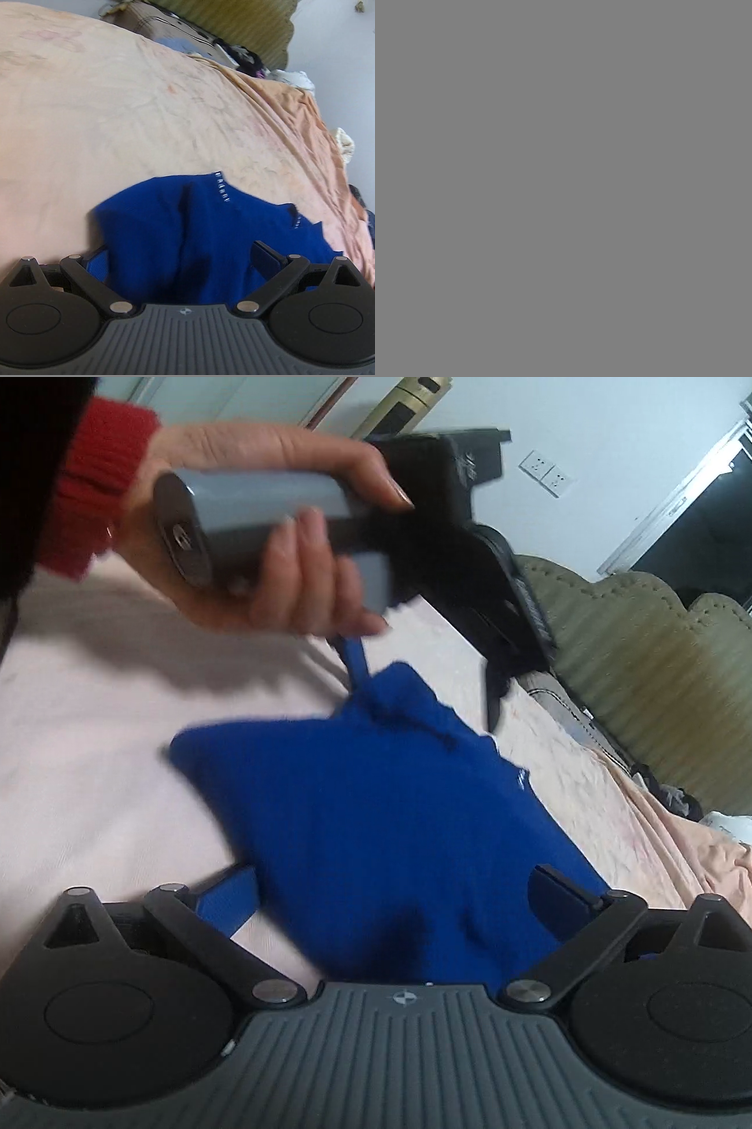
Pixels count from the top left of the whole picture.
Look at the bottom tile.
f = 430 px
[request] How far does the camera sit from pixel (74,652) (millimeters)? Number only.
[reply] 153
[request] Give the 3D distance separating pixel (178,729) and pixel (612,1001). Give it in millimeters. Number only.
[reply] 176
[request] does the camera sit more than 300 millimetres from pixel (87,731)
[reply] no
